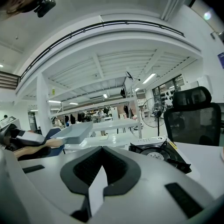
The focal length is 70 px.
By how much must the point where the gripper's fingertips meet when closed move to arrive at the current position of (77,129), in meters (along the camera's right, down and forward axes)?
(-0.202, 0.057, 0.286)

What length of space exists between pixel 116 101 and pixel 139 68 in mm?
2599

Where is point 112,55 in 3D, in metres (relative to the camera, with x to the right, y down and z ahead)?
(0.050, -1.692, 1.675)

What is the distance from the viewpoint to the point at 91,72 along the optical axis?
7.613 feet

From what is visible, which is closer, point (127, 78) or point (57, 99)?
point (127, 78)

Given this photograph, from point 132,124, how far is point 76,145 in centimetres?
130.8

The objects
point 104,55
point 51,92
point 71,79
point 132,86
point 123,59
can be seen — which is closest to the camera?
point 132,86

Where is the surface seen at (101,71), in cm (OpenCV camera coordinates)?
(-34.4, -143.1, 209.3)

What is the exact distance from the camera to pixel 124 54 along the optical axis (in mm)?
1714

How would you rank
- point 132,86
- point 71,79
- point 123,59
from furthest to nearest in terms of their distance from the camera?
point 71,79 > point 123,59 > point 132,86

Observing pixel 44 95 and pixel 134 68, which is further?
pixel 134 68

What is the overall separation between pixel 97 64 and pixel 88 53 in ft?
1.775

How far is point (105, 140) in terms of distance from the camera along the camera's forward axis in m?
1.425

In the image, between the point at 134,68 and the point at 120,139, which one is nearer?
the point at 120,139

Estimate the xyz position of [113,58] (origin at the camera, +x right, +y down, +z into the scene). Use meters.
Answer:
(0.104, -1.707, 1.809)

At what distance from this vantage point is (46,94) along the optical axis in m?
1.229

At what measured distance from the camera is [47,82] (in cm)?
125.0

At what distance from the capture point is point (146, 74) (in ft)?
9.773

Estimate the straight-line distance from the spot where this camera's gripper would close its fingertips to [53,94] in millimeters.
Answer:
1830

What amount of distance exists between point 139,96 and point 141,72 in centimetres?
178.6

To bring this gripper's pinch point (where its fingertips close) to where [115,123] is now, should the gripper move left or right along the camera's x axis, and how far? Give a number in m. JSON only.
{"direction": "right", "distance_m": 0.094}

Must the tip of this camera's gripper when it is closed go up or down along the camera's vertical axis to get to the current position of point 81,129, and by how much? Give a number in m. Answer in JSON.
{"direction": "down", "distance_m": 0.055}

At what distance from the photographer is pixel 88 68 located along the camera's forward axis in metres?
2.014

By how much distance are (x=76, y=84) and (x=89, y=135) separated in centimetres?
259.7

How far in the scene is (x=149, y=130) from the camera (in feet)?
9.619

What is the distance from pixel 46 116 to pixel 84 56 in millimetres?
1818

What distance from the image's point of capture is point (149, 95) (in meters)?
4.381
